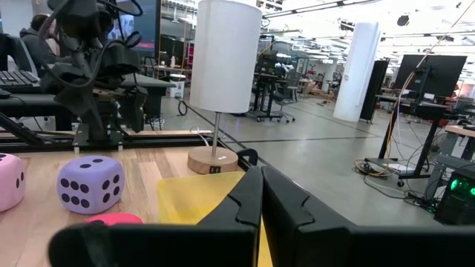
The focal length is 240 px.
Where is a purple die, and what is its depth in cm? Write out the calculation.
Position in the image: (91, 177)
Opposite edges: (91, 156), (91, 213)
Size in pixels = 213 − 156 = 57 px
True size ≈ 10.4 cm
Depth = focal length × true size ÷ size in pixels = 240 × 10.4 ÷ 57 = 43.8 cm
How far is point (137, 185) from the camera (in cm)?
53.7
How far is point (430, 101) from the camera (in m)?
2.69
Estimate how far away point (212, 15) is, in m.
0.52
